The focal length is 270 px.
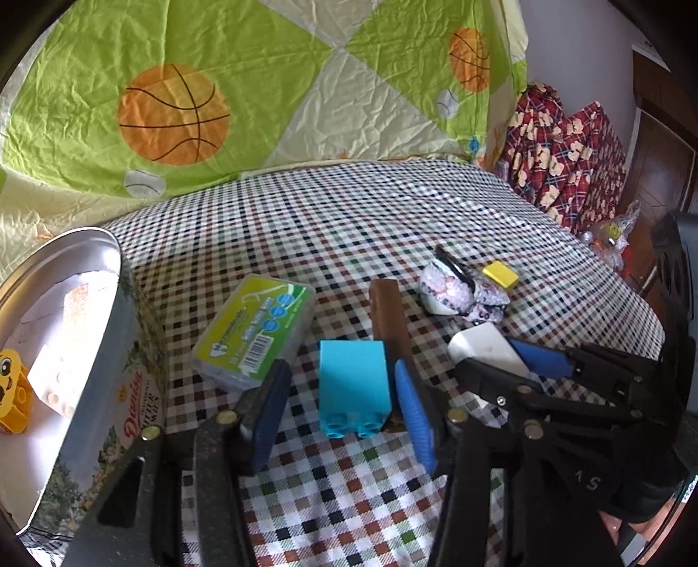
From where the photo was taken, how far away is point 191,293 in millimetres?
193

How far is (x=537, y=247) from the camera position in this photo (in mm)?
284

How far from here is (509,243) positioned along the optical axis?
0.28 m

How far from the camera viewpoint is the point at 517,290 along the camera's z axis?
21.7 cm

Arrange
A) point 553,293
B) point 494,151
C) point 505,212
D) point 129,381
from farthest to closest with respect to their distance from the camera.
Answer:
point 494,151 > point 505,212 > point 553,293 > point 129,381

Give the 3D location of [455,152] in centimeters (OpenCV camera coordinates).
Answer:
(24.8, -31.8, 48.1)

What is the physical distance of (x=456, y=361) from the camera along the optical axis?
15.4 cm

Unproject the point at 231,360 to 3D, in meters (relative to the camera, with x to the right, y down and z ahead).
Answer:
(-0.056, 0.032, 0.126)

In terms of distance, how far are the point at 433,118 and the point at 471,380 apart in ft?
1.65

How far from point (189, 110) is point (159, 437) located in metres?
0.37

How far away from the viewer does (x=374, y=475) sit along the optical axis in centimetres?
11.0

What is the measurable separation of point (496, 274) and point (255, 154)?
13.99 inches

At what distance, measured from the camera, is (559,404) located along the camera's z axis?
0.08 meters

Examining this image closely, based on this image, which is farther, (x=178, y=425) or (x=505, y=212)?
(x=505, y=212)

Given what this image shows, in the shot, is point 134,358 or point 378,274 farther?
point 378,274

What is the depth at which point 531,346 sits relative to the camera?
137 millimetres

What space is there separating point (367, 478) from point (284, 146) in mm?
417
